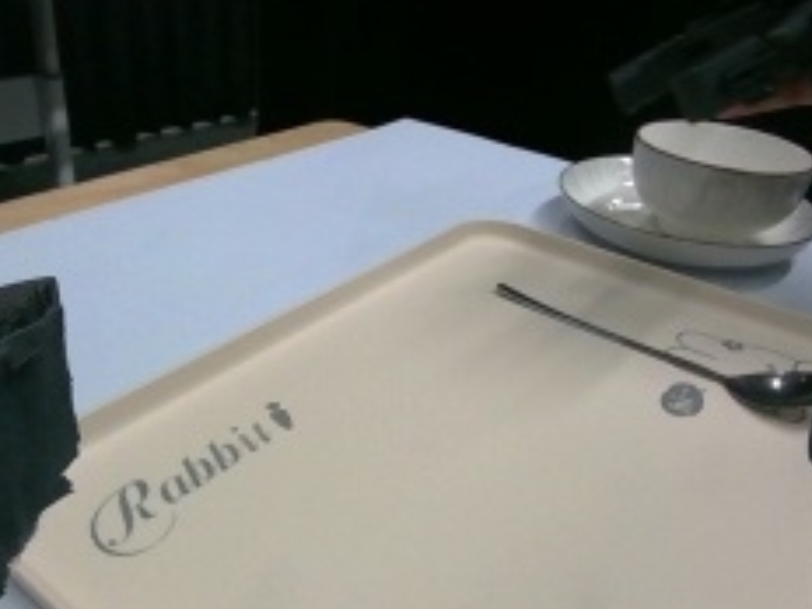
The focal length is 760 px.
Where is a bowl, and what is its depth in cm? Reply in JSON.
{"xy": [722, 176], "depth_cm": 46.2}
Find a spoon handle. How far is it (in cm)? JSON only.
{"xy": [509, 292], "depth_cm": 45.2}
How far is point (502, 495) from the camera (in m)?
0.296
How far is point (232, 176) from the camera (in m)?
0.610
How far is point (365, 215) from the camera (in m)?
0.552
